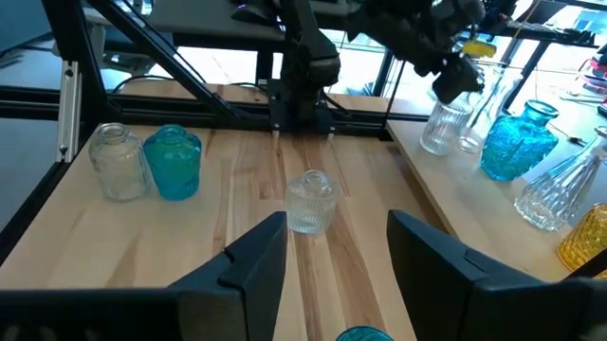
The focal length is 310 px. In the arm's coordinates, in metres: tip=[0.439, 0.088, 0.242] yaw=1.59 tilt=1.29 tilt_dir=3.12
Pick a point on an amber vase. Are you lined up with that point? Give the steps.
Amber vase: pixel (584, 242)
Where the gripper would land if lowered straight down: below the image
Gap right in the image: about 0.346 m
Gap up in the image: about 0.165 m
Image right, in the arm's axes = (cos(yaw), sin(yaw)) = (cos(1.59), sin(1.59)) = (-0.019, 1.000)
Image up, in the arm's axes = (-sin(yaw), cos(yaw)) = (-1.000, -0.019)
Move = gap right * image right + gap up * image up = 0.346 * (-0.019, 1.000) + 0.165 * (-1.000, -0.019) = (-0.172, 0.343) m
New position = tip + move = (0.439, 0.088) + (-0.172, 0.343) = (0.267, 0.431) m
Distance to move = sqrt((-0.172)^2 + 0.343^2) = 0.384 m
Lined up (within 0.02 m)? 0.384 >= 0.02, so no
